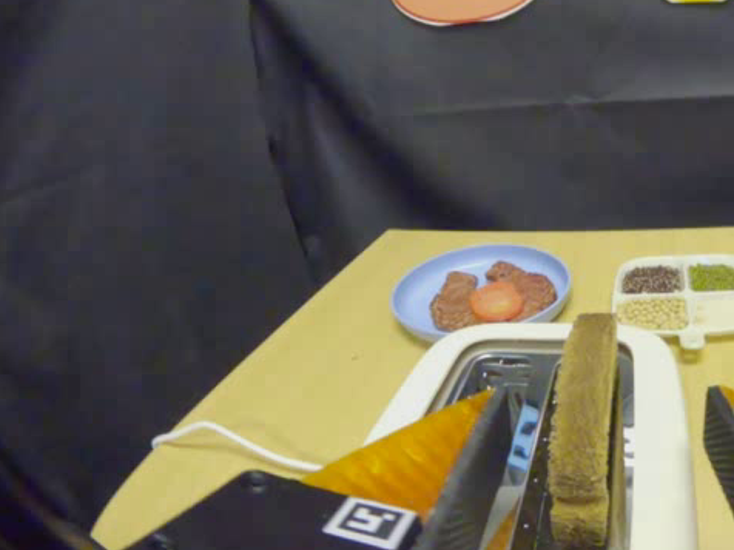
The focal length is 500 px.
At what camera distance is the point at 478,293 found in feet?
1.685

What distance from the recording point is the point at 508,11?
634mm

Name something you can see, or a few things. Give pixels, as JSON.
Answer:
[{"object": "bread slice", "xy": [585, 435]}]

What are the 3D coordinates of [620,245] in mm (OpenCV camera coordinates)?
(326, -39, 581)

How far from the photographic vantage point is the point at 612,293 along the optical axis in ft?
1.583

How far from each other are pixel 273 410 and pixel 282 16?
27.61 inches

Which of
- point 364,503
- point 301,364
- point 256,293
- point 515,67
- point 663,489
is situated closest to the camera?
point 364,503

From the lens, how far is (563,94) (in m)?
0.653

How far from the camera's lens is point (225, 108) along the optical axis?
2.631 feet

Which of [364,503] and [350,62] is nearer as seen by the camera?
[364,503]

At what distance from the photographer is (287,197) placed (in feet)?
3.004

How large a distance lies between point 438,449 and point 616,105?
0.700 metres

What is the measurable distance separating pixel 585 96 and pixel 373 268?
0.427 meters

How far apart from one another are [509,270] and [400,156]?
0.349 metres

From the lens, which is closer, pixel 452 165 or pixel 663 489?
pixel 663 489

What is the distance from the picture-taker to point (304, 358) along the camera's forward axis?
20.43 inches

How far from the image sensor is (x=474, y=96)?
71.3 centimetres

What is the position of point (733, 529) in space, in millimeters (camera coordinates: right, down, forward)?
(180, 198, 208)
